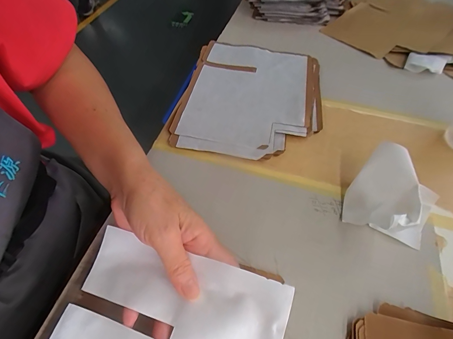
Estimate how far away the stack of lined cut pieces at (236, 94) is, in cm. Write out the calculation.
Opposite edges: (169, 128), (322, 128)
Physical span: about 24.4 cm
Span in pixels = 322 - 169 = 153 px
Focal length: about 270 px
Distance from the camera = focal length * physical span / span in pixels = 270 * 24.4 / 153 = 43.1 cm
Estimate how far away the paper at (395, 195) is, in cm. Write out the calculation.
Opposite edges: (405, 147), (373, 229)
Physical span: about 9.6 cm
Span in pixels = sqrt((405 - 373)^2 + (229 - 147)^2) = 88 px
Distance from the camera = focal length * physical span / span in pixels = 270 * 9.6 / 88 = 29.5 cm
